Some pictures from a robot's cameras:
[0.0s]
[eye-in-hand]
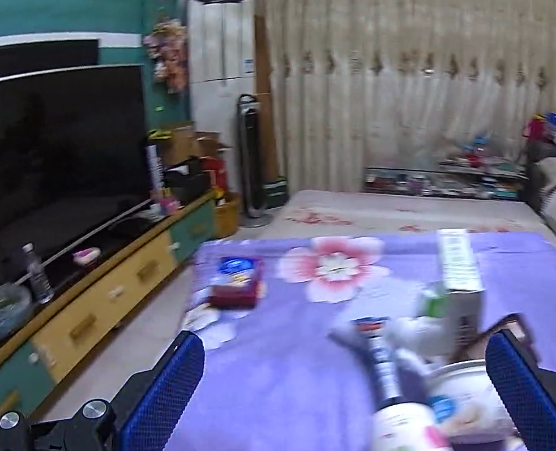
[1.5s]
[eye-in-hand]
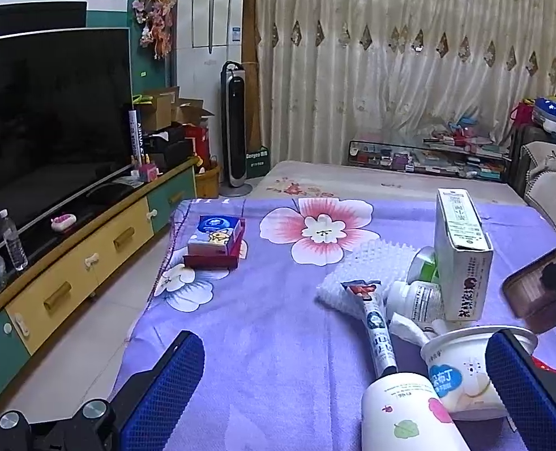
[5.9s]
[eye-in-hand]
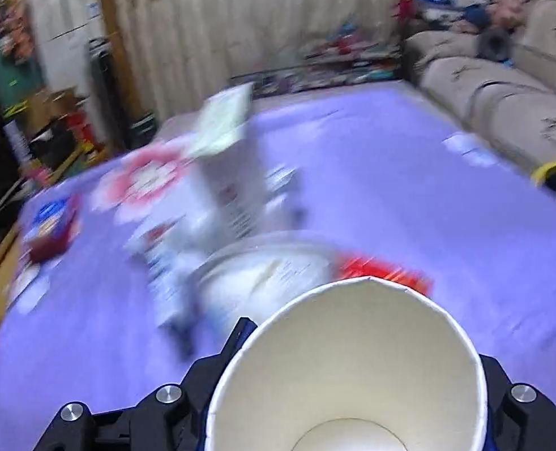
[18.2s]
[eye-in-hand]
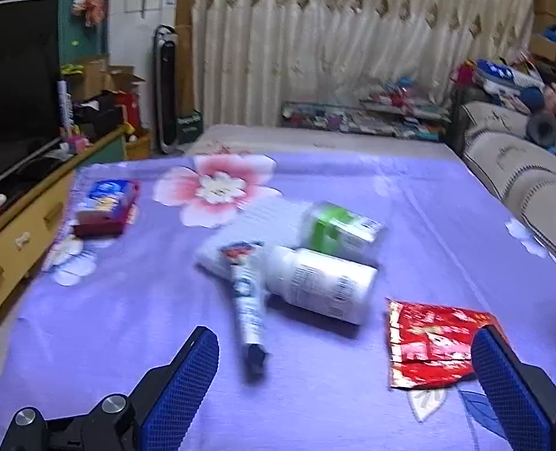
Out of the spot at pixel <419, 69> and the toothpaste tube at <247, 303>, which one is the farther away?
The spot at pixel <419, 69> is more distant.
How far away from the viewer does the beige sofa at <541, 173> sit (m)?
It's roughly 1.276 m from the lens.
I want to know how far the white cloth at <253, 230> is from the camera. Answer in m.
The depth is 0.345 m.
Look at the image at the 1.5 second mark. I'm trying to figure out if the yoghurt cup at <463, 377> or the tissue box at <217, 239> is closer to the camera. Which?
the yoghurt cup
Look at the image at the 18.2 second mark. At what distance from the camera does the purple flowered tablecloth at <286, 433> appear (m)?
The purple flowered tablecloth at <286, 433> sits about 0.189 m away.
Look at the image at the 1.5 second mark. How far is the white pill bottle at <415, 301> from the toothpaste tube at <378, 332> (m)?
About 0.058 m, straight-line.
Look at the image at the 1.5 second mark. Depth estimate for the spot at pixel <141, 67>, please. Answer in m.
2.164 m or so.
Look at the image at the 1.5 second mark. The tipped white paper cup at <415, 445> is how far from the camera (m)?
About 0.144 m from the camera.
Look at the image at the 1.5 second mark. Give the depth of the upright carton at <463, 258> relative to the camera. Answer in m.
It's 0.222 m away.
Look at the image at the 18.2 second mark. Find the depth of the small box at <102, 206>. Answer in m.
Around 0.365 m.
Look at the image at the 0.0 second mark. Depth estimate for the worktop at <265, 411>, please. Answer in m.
It's roughly 0.299 m from the lens.
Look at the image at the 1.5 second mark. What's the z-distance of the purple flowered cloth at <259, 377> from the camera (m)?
That's 0.276 m.
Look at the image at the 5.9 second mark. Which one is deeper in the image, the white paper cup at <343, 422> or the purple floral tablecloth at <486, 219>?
The purple floral tablecloth lies farther out.
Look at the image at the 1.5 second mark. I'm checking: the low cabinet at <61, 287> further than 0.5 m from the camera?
Yes
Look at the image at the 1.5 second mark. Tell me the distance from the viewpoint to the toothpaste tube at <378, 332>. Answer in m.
Roughly 0.261 m.
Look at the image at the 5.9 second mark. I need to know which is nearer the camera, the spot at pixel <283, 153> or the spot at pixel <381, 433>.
The closer one is the spot at pixel <381, 433>.
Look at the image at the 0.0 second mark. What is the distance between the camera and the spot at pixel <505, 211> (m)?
2.008 m.
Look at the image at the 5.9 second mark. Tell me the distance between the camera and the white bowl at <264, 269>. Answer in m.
The camera is 0.176 m from the white bowl at <264, 269>.
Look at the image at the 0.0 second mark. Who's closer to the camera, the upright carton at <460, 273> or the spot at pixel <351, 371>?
That's the upright carton at <460, 273>.
